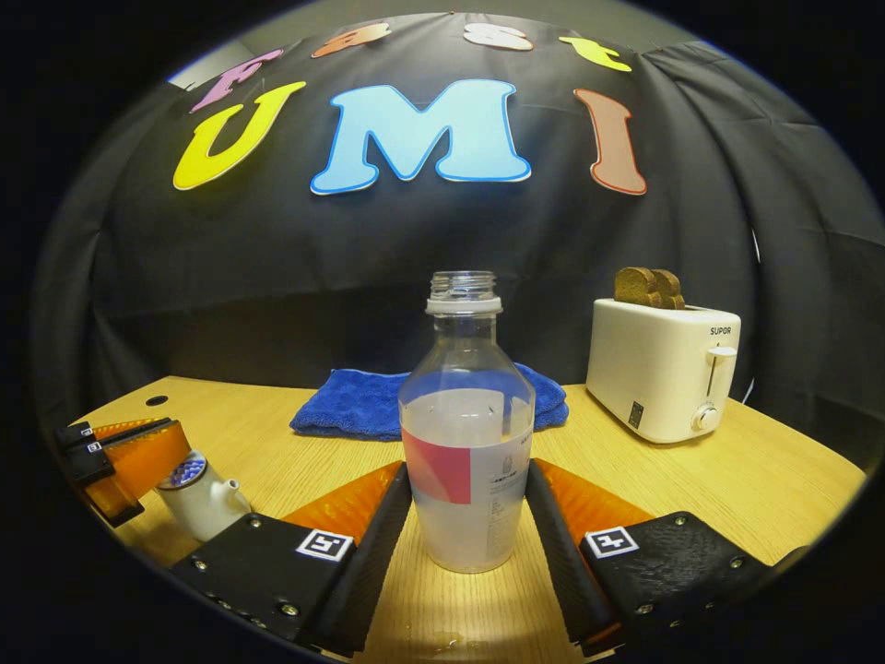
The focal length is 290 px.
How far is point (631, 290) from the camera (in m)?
0.34
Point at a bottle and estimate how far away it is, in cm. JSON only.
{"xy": [466, 393], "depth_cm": 10.1}
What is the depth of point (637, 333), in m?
0.29
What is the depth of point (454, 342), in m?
0.11
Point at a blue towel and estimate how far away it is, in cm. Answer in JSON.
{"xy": [350, 409], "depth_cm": 33.4}
